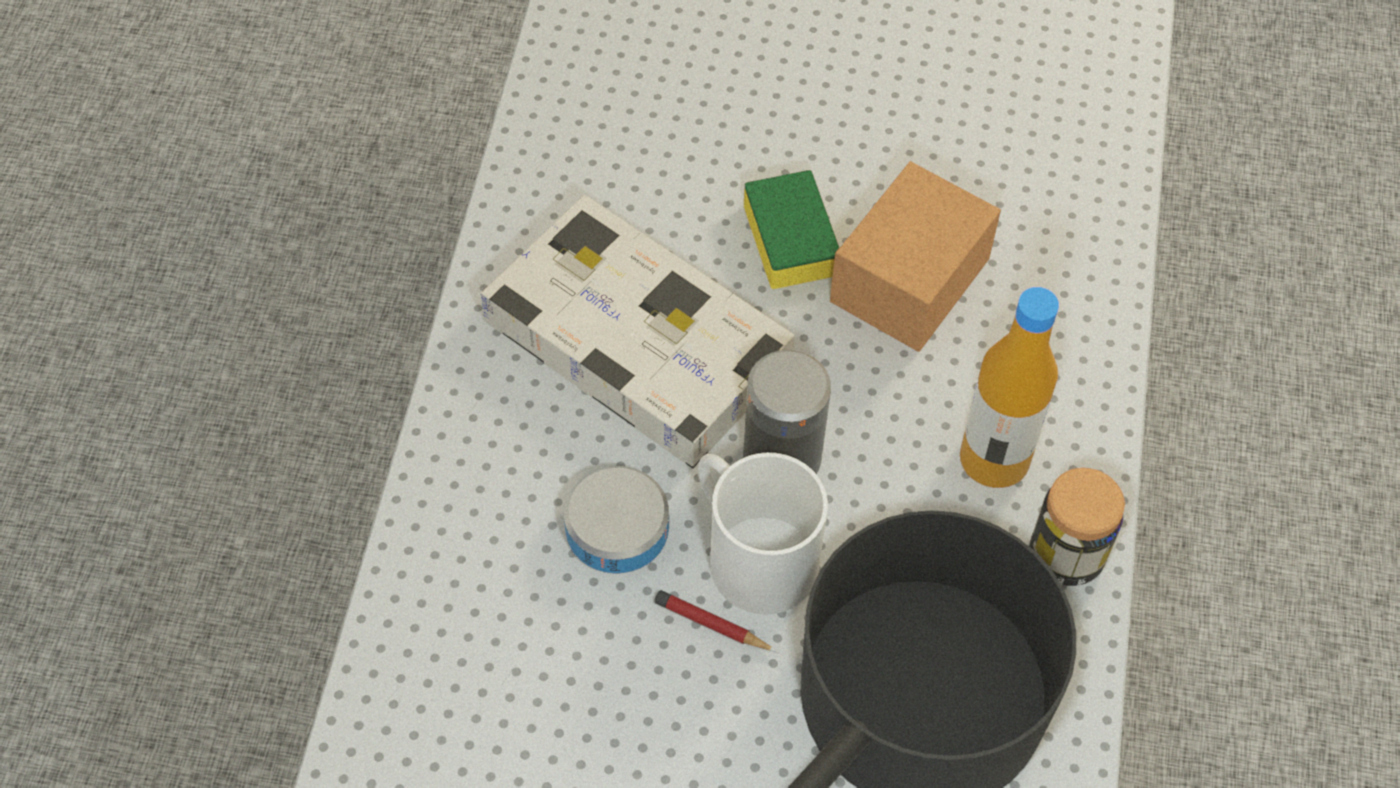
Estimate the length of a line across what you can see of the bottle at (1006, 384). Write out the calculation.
Real size ≈ 5.8 cm
Endpoints: (978, 376), (1051, 397)
Size in pixels = sqrt((1051 - 978)^2 + (397 - 376)^2) = 76 px
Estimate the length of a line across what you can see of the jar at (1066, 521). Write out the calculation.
Real size ≈ 6.2 cm
Endpoints: (1040, 510), (1114, 542)
Size in pixels = sqrt((1114 - 1040)^2 + (542 - 510)^2) = 81 px
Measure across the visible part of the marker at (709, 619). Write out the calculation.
Real size ≈ 10.8 cm
Endpoints: (656, 595), (779, 652)
Size in pixels = sqrt((779 - 656)^2 + (652 - 595)^2) = 136 px
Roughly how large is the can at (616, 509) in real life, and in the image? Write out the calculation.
Real size ≈ 8.9 cm
Endpoints: (616, 466), (616, 573)
Size in pixels = 573 - 466 = 107 px
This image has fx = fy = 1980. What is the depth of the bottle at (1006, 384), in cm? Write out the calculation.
Distance from the camera = focal length * real size / size in pixels = 1980 * 5.8 / 76 = 151.1 cm
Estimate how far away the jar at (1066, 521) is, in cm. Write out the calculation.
Distance from the camera = focal length * real size / size in pixels = 1980 * 6.2 / 81 = 151.6 cm
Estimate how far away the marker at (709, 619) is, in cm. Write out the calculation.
Distance from the camera = focal length * real size / size in pixels = 1980 * 10.8 / 136 = 157.2 cm
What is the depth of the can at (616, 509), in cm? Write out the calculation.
Distance from the camera = focal length * real size / size in pixels = 1980 * 8.9 / 107 = 164.7 cm
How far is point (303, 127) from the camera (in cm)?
276.8
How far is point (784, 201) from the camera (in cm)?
175.9
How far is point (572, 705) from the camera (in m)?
1.545
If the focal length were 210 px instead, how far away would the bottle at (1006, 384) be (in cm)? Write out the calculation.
Distance from the camera = focal length * real size / size in pixels = 210 * 5.8 / 76 = 16.0 cm
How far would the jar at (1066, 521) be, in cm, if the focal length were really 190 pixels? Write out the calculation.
Distance from the camera = focal length * real size / size in pixels = 190 * 6.2 / 81 = 14.5 cm
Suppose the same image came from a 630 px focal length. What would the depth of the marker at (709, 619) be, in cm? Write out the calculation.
Distance from the camera = focal length * real size / size in pixels = 630 * 10.8 / 136 = 50.0 cm
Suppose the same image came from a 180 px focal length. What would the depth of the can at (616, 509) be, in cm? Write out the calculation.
Distance from the camera = focal length * real size / size in pixels = 180 * 8.9 / 107 = 15.0 cm
